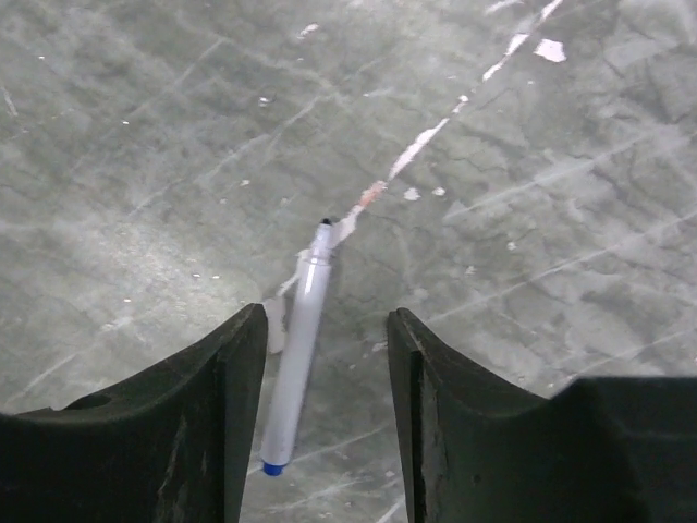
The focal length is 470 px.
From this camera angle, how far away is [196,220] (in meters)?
0.151

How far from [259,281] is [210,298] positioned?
0.67 inches

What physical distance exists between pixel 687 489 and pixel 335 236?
0.410 feet

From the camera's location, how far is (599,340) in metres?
0.154

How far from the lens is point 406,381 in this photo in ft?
0.352

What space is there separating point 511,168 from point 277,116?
75 millimetres

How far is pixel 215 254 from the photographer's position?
0.499 ft

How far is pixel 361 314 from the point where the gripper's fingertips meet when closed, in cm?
1.2

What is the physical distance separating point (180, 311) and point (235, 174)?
0.048m

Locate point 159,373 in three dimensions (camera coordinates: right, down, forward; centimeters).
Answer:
(-3.8, 2.2, 9.4)

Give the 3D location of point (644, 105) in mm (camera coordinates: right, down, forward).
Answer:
(91, -48, 145)

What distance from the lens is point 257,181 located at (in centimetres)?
14.9

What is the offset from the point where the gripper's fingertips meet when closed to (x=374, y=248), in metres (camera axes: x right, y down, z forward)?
(0.015, -0.022, 0.002)

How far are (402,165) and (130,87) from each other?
0.088 m

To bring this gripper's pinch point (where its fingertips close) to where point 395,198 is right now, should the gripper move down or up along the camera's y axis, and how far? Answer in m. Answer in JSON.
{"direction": "up", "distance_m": 0.038}

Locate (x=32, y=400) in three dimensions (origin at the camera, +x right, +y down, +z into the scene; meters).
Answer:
(-0.108, 0.047, 0.159)

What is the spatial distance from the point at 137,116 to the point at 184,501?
116 millimetres

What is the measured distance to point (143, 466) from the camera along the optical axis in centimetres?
6.4

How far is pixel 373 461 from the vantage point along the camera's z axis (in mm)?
161

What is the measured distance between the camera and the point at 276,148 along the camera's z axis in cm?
14.7

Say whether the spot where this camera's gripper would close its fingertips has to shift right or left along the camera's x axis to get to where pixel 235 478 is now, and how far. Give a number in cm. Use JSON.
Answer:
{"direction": "left", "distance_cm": 2.1}

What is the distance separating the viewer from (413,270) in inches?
5.98
